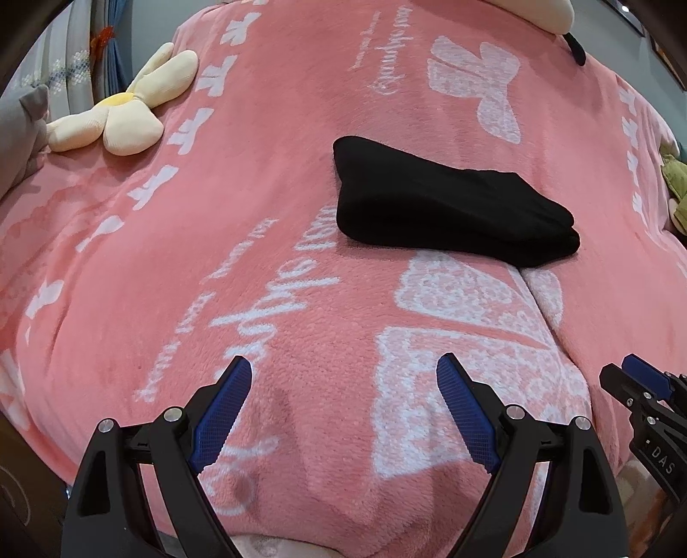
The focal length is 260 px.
What's the depth to the surface at (460, 129)? Write numbers in words.
=> fifteen inches
Quick one: depth of the surface at (151, 413)? Write numbers in words.
=> five inches
Does the surface at (453, 134) fall at a range of less than 30 inches from the camera? Write 1 for yes and 0 for no.
=> 1
What's the camera depth reading for the surface at (284, 398)? Write numbers in words.
=> five inches
Taking 2 inches as the threshold, is the surface at (366, 477) beyond it from the camera? Write 1 for yes and 0 for no.
=> 1
What's the distance from my viewpoint to the surface at (281, 441)? Write numbers in words.
=> five inches
What distance separates the surface at (555, 412) from the camera? Write numbers in words.
=> five inches
If you measured straight from the surface at (281, 441) to the surface at (284, 398) with a ruler, what would you get? Write numbers in words.
=> one inch
